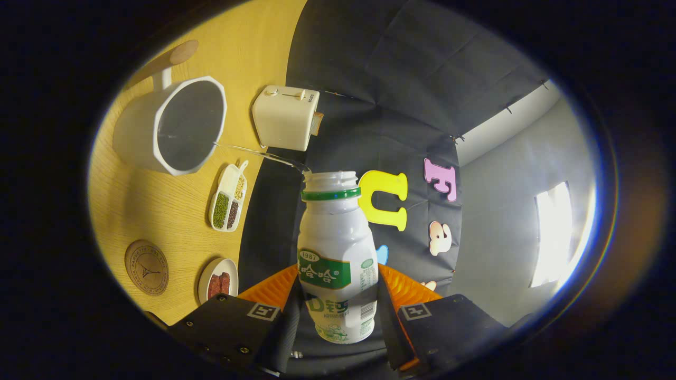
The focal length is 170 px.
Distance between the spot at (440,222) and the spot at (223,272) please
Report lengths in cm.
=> They're about 124.0 cm apart.
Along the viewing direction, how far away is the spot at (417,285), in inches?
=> I'd say 3.7 in.
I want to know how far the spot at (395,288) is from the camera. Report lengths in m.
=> 0.095 m, roughly.
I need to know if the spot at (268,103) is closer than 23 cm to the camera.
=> no
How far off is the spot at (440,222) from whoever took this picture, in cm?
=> Around 105.5 cm.
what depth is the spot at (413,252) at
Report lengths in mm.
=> I'd estimate 908 mm.
